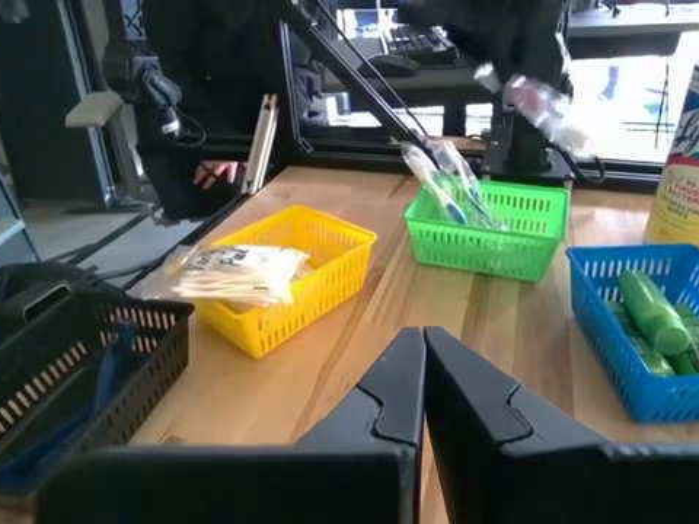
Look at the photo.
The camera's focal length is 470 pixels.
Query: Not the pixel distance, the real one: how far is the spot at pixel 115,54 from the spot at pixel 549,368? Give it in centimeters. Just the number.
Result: 75.3
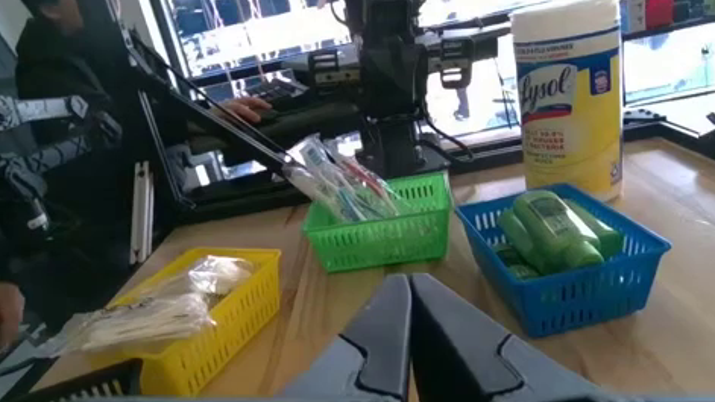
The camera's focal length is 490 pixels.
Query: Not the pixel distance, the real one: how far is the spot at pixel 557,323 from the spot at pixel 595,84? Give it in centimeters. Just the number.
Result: 26.3
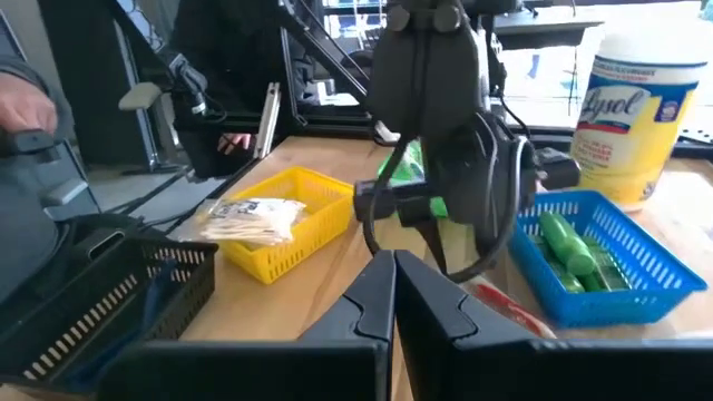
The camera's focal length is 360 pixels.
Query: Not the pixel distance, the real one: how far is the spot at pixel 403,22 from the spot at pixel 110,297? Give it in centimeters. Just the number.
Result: 37.2
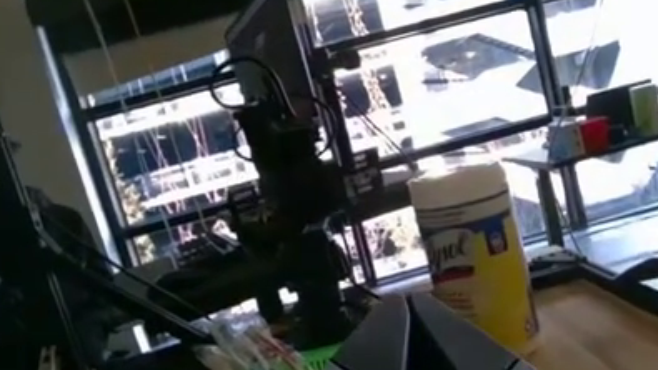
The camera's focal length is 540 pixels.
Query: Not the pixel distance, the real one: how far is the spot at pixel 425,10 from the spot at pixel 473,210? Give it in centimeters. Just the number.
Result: 330.5
